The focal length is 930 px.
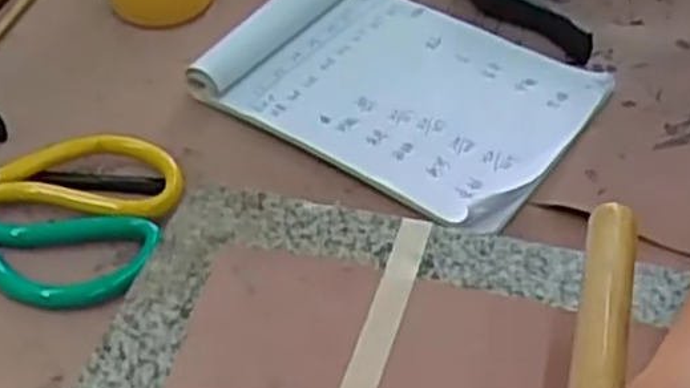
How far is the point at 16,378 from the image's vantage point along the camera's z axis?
42.6 centimetres

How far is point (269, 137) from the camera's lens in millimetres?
522

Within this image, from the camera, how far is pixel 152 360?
0.397 meters

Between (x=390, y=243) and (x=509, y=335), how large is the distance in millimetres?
75

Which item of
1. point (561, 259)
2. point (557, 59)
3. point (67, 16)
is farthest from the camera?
point (67, 16)

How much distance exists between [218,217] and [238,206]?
0.011 m

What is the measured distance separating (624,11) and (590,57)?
5.9 cm

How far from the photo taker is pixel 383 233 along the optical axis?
0.437m

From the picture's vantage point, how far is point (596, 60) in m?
0.547

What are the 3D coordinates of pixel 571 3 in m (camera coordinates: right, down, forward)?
(0.145, -0.122, 0.588)

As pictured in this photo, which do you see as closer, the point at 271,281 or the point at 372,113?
the point at 271,281

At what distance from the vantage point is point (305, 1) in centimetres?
56.9

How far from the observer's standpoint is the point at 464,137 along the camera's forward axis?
1.652 ft

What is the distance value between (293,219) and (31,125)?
194mm

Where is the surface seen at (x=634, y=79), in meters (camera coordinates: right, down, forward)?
(0.168, -0.067, 0.530)

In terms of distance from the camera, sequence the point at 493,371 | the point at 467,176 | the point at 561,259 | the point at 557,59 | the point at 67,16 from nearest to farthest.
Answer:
the point at 493,371, the point at 561,259, the point at 467,176, the point at 557,59, the point at 67,16

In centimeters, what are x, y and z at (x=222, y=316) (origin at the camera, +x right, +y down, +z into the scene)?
(-5.3, 5.4, 40.8)

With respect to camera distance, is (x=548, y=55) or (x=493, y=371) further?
(x=548, y=55)

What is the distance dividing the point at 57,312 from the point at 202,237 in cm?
7.8

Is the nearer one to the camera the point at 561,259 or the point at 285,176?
the point at 561,259

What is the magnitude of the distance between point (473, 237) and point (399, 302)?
0.052m

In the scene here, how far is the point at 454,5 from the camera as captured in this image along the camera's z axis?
59.1cm

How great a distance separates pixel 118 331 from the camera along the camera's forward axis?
0.408 m
